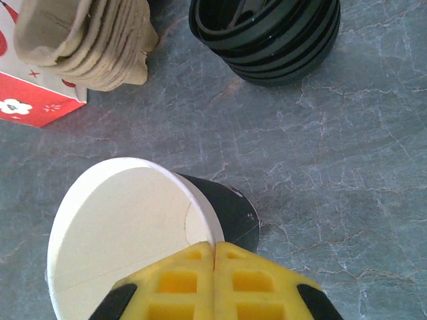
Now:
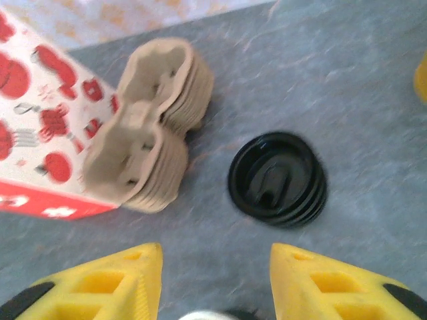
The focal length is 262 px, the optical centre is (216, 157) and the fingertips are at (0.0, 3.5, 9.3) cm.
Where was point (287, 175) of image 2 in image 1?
out of view
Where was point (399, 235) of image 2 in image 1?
out of view
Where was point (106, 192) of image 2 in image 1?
[40, 55]
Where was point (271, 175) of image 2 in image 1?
out of view
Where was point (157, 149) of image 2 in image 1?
out of view
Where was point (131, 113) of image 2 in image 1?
out of view
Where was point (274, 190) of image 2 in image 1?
[254, 8]
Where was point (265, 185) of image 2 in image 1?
[244, 7]
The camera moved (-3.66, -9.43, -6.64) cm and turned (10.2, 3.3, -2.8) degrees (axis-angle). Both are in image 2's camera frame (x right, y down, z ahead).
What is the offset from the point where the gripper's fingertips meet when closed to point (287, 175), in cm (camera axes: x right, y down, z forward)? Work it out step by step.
In image 1: out of view, so can't triangulate
Depth ≈ 25.2 cm
Right of the camera = (x - centre x) * depth / focal length = (287 - 216) * 25.2 / 262 = 6.8 cm
Down from the camera = (y - centre y) * depth / focal length = (175 - 157) * 25.2 / 262 = 1.7 cm
From the fingertips = (right, down, depth) - fingertips = (6.8, 1.7, 25.2) - (0.0, 3.5, 9.3) = (6.8, -1.8, 15.9) cm
Would the fingertips close on that exact spot? no
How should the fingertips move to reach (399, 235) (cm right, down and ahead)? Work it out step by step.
In image 1: out of view, so can't triangulate
Depth ≈ 25.0 cm
Right of the camera ≈ 17.7 cm
Down from the camera ≈ 7.5 cm
From the fingertips = (right, down, depth) - fingertips = (17.7, 7.5, 25.0) - (0.0, 3.5, 9.3) = (17.7, 4.0, 15.7) cm
Would the fingertips close on that exact spot? no
